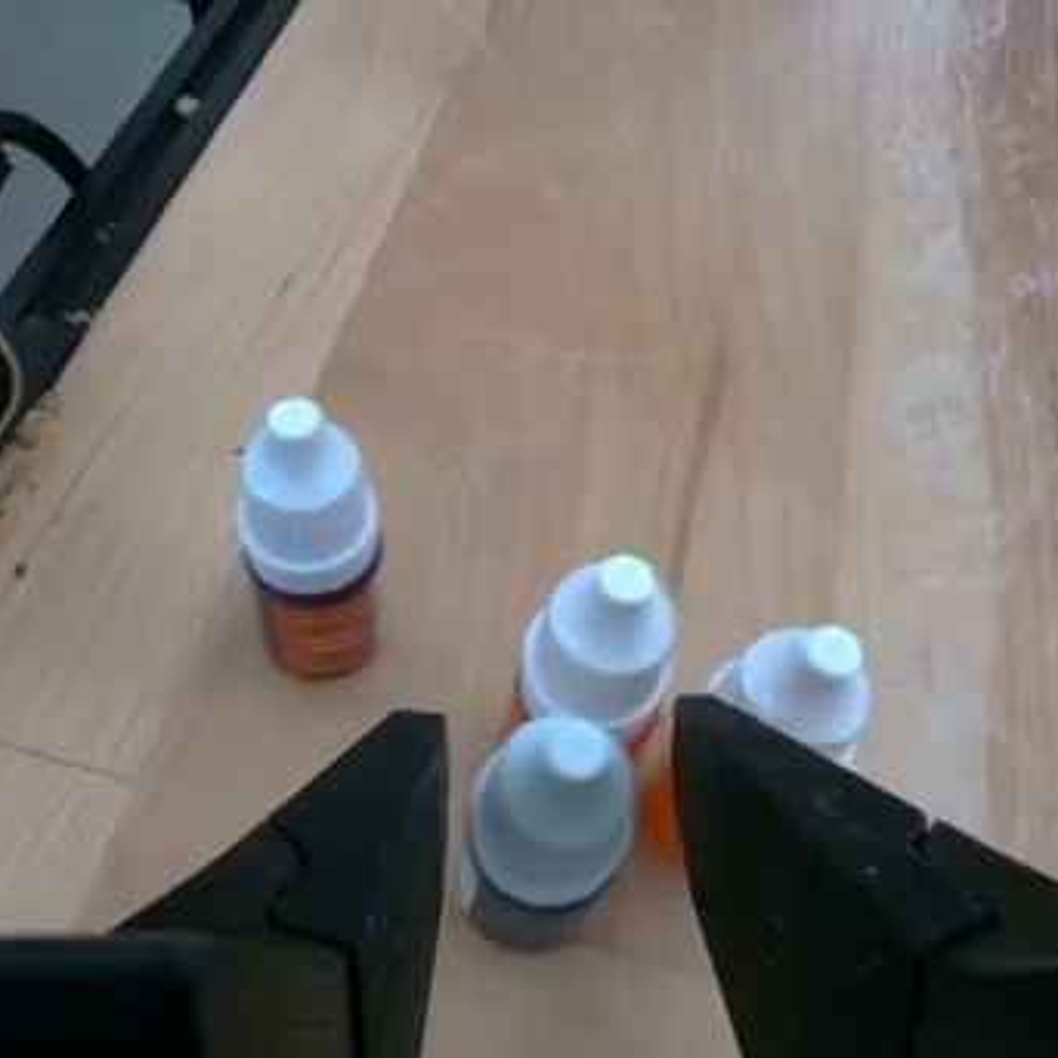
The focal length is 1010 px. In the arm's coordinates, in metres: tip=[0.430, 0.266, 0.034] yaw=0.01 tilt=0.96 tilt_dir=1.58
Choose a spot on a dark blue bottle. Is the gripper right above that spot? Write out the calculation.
Dark blue bottle: pixel (549, 821)
Going straight down, the gripper lands at: (562, 733)
Offset right in the image: about -0.002 m
Offset up in the image: about -0.011 m
Image right, in the arm's axes = (cos(yaw), sin(yaw)) = (cos(0.01), sin(0.01)) = (1.000, 0.010)
Image up, in the arm's axes = (-sin(yaw), cos(yaw)) = (-0.010, 1.000)
Move = offset right * image right + offset up * image up = -0.002 * (1.000, 0.010) + (-0.011) * (-0.010, 1.000) = (-0.002, -0.011) m
Target = tip + move = (0.430, 0.266) + (-0.002, -0.011) = (0.428, 0.255) m
Distance to move = sqrt((-0.002)^2 + (-0.011)^2) = 0.011 m
Lined up (within 0.02 m)? 0.011 < 0.02, so yes
